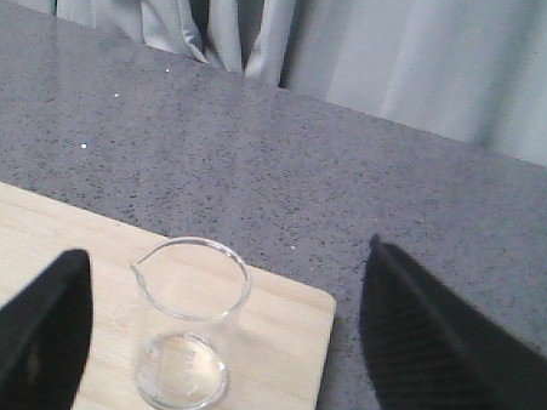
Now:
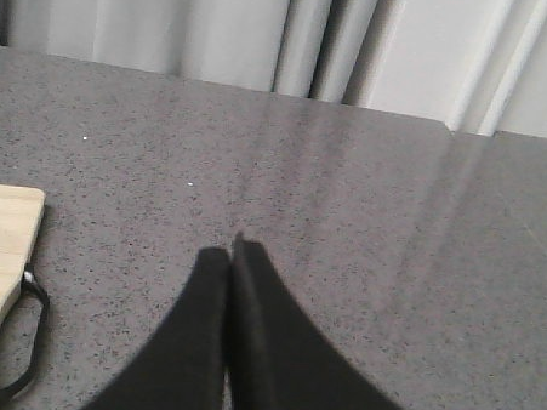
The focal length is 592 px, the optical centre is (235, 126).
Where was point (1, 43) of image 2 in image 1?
[281, 85]
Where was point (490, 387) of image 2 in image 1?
out of view
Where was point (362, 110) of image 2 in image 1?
out of view
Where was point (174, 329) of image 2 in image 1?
on the gripper
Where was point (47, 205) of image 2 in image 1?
[336, 317]
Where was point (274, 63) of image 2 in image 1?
out of view
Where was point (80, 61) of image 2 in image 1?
[366, 115]
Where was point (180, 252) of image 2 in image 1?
out of view
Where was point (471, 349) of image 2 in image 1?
out of view
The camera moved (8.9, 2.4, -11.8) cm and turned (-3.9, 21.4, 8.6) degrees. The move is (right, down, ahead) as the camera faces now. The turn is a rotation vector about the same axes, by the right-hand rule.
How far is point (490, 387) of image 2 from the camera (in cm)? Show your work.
In image 1: out of view, so can't triangulate
Estimated depth ≈ 40.5 cm
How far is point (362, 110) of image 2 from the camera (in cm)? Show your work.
In image 1: out of view, so can't triangulate
Estimated depth ≈ 78.1 cm
